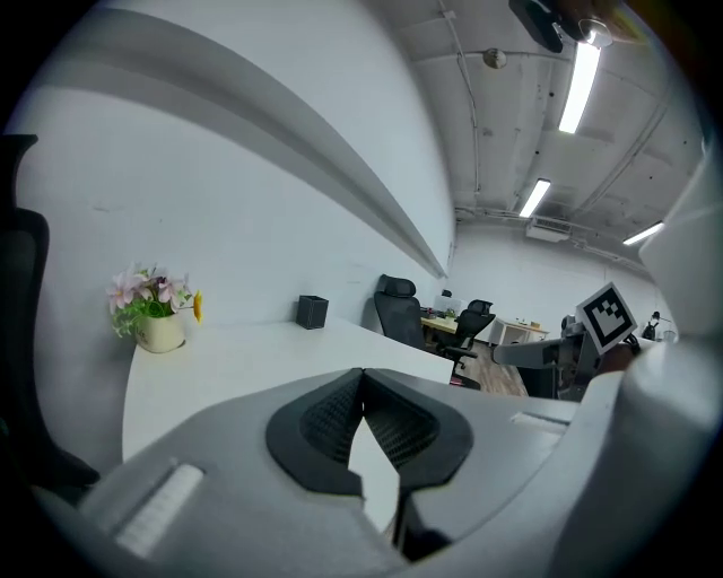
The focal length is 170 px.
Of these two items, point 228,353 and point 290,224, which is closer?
point 228,353

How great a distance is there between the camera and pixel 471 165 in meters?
2.224

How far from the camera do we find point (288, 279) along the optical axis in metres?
0.635

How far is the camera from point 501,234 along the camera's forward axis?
148.51 inches

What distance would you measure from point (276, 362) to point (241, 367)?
8.2cm

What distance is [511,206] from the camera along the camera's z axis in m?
2.985

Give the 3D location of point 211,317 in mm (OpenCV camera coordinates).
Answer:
(-455, 95, 416)

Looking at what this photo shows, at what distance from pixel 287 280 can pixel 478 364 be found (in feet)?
10.522

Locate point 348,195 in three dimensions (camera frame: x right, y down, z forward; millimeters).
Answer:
(-67, -467, 812)

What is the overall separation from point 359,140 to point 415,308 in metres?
1.213

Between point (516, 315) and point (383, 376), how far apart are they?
17.126ft

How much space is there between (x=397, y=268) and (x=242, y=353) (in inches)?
53.63

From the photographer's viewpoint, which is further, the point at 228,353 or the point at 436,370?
the point at 436,370

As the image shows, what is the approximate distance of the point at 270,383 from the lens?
0.289m

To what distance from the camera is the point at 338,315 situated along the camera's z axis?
94.4cm

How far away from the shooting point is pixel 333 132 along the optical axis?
18.47 inches

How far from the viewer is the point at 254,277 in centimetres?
51.9

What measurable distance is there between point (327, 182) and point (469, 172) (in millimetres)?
3135

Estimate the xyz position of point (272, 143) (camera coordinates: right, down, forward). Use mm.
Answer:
(-303, -490, 441)

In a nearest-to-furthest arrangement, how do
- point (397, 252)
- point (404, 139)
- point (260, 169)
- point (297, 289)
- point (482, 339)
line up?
point (260, 169) < point (297, 289) < point (404, 139) < point (397, 252) < point (482, 339)

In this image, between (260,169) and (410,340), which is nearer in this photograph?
(260,169)

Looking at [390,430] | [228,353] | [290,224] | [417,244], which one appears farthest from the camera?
[417,244]

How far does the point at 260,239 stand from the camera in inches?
20.04
